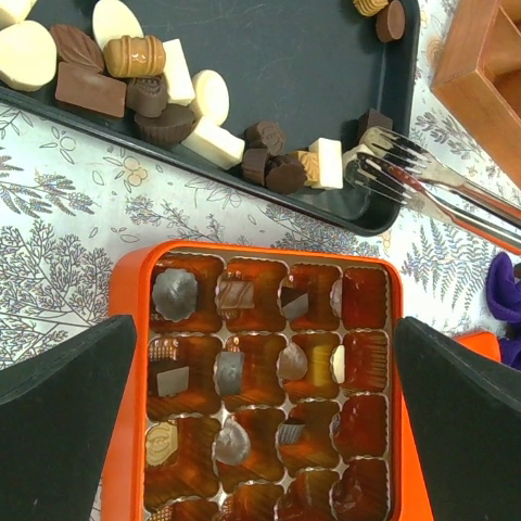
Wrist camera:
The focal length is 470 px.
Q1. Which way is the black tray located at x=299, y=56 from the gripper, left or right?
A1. Hmm, right.

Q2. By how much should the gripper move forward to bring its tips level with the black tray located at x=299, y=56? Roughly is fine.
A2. That'd be 27 centimetres.

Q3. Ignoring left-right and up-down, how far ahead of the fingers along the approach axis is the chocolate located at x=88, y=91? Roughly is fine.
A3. It's 15 centimetres.

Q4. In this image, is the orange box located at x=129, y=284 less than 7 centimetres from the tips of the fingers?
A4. no

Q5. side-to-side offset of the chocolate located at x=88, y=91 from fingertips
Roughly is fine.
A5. 10 centimetres to the left, more or less.

